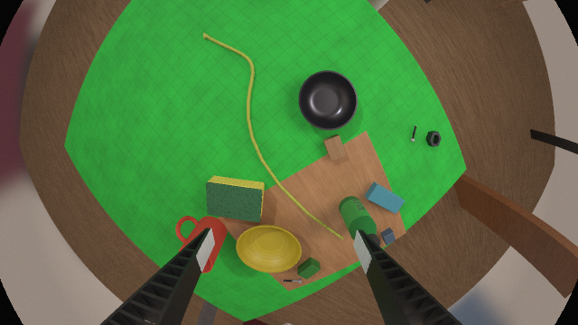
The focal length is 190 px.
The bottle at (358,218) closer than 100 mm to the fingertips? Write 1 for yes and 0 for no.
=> 0
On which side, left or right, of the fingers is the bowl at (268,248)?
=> Left.
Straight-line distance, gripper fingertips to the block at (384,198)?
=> About 316 mm.
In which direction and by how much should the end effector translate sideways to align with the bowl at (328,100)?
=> 77 mm right.
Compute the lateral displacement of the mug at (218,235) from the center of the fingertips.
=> 142 mm left.
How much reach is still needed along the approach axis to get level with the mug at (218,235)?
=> About 200 mm.
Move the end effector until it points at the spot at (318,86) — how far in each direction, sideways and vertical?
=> 58 mm right, 126 mm up.
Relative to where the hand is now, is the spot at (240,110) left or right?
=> Left.
